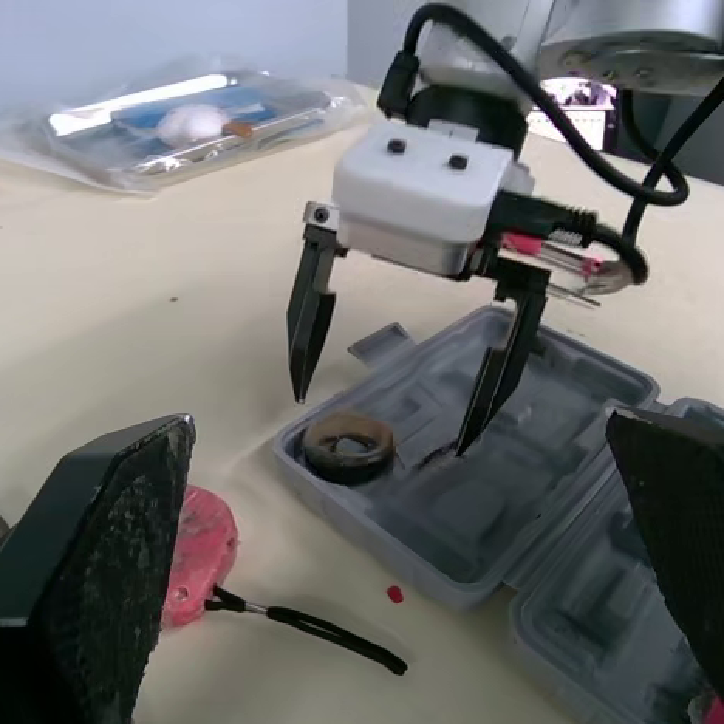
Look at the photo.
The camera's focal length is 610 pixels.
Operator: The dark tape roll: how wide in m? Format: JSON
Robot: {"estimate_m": 0.041}
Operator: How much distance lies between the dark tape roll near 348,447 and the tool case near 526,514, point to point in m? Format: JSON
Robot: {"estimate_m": 0.082}
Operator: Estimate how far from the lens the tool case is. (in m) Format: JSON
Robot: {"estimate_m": 0.259}
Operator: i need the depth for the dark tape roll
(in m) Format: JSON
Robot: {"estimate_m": 0.279}
